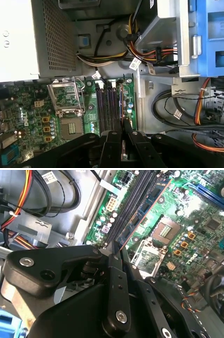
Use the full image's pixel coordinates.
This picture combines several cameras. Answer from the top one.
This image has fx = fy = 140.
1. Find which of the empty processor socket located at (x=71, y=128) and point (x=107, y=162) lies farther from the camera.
the empty processor socket located at (x=71, y=128)
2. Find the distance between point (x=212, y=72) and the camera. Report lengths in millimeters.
approximately 94 millimeters
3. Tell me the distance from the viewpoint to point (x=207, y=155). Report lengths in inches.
approximately 3.2 inches
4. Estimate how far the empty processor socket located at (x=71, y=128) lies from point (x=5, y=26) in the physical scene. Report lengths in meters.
approximately 0.195 meters
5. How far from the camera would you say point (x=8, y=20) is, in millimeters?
approximately 100 millimeters
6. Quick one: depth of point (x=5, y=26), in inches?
approximately 4.0 inches
